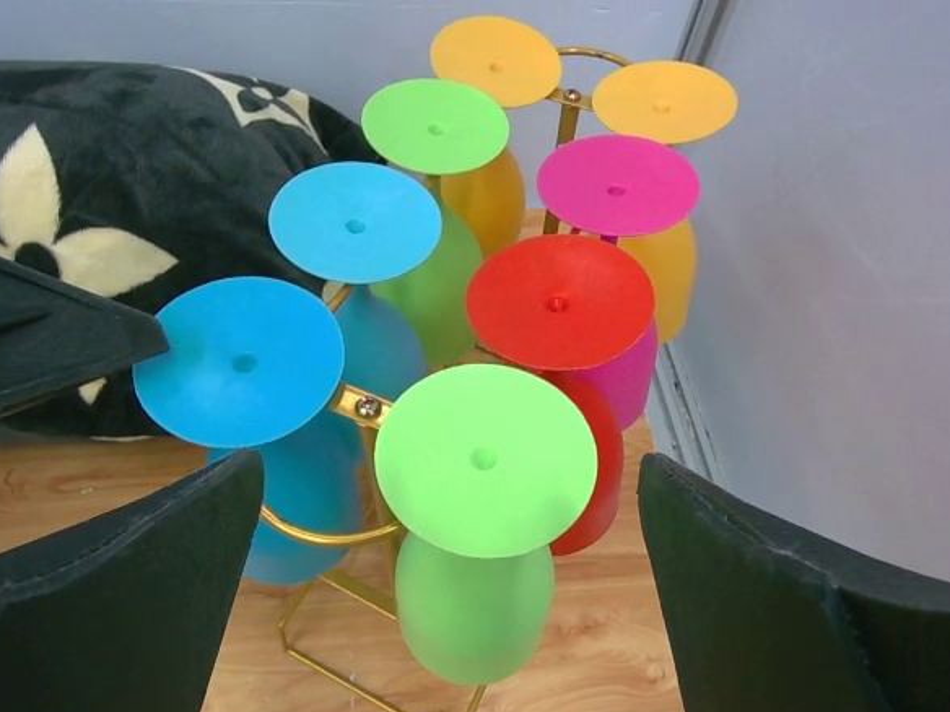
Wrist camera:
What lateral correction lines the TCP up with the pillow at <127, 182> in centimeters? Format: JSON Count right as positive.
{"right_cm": -23.2}
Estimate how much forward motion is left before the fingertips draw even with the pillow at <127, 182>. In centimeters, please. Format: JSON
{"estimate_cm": 30.3}
